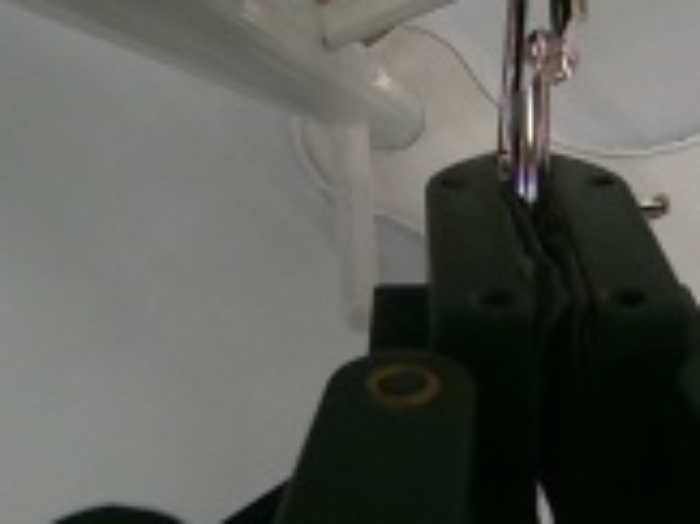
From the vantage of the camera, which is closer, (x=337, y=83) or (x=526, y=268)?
(x=526, y=268)

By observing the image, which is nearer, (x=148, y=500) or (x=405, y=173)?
(x=405, y=173)

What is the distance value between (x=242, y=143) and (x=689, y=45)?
139 mm

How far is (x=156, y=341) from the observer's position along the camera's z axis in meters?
0.305

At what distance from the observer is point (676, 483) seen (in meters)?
0.078

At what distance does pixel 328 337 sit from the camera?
0.293 meters

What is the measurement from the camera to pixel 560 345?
0.291 feet

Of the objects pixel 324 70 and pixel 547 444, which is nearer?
pixel 547 444

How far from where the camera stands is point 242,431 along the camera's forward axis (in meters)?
0.300

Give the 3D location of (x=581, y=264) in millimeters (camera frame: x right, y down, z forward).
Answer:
(23, 0, 90)

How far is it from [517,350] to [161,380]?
23.6 cm

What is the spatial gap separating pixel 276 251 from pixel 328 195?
0.024 m

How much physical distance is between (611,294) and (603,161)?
0.194 m

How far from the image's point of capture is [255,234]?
29.6 centimetres

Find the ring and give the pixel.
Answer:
[543,23]

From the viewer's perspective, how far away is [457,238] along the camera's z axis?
0.321 feet

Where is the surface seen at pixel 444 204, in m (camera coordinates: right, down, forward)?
(0.012, -0.007, 0.115)

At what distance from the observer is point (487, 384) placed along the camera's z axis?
0.273ft
